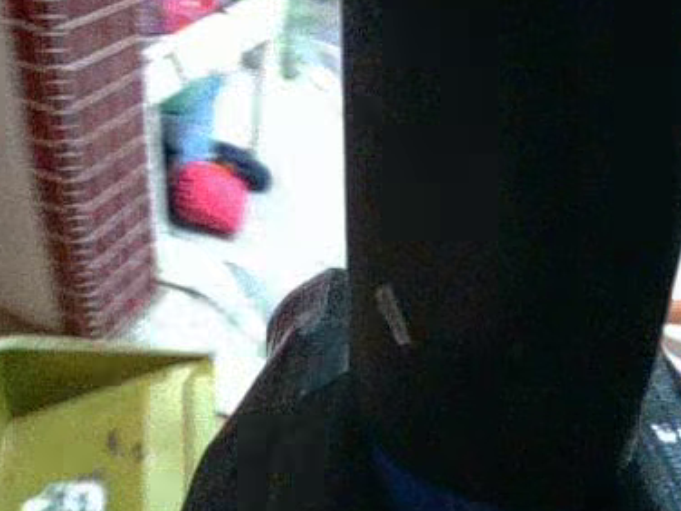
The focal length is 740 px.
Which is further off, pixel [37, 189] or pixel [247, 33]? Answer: Pixel [247, 33].
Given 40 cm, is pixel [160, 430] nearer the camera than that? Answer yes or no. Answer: No.
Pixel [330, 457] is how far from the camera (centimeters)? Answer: 5.9 cm.
